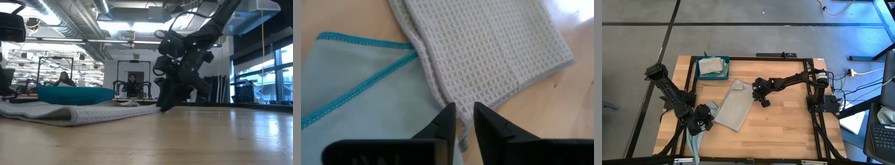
Please say distance from gripper finger tip until the pale blue towel near (351, 87). Answer: about 3.9in
